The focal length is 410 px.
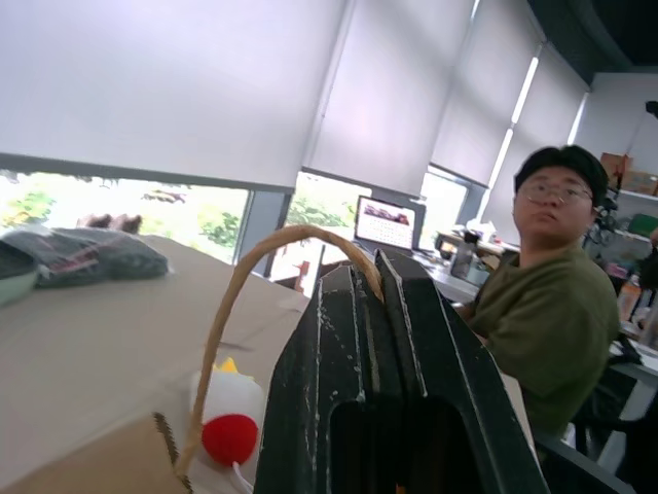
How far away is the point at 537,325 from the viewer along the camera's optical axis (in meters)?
0.861

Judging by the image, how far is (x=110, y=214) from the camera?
1.081 m

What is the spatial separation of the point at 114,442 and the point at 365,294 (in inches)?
12.99

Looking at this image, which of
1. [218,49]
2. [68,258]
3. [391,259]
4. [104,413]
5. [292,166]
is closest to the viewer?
[391,259]

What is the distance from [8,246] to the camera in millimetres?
513

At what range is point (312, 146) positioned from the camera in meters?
1.689

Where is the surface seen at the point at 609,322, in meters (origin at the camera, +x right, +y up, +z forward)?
(0.604, -0.166, 0.871)

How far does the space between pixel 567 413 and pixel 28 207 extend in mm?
1373

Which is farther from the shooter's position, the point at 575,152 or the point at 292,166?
the point at 292,166

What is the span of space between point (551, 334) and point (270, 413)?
929 mm

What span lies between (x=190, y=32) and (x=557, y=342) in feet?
3.610

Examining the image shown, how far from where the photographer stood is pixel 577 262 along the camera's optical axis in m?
0.892

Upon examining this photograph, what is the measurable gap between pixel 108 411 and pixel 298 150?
131.2cm

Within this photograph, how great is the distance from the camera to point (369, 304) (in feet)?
0.244

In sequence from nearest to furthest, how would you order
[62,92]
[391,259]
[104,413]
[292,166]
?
[391,259]
[104,413]
[62,92]
[292,166]

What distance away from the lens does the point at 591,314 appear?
0.841 meters

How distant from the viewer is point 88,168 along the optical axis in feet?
2.895

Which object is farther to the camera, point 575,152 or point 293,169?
point 293,169

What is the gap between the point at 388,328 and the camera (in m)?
0.069

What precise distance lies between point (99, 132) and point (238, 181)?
0.500m

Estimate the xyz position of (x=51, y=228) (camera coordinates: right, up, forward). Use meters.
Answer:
(-0.407, 0.025, 0.589)

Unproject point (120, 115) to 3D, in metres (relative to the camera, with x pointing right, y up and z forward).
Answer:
(-0.475, 0.296, 0.916)

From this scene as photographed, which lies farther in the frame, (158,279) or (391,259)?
(158,279)
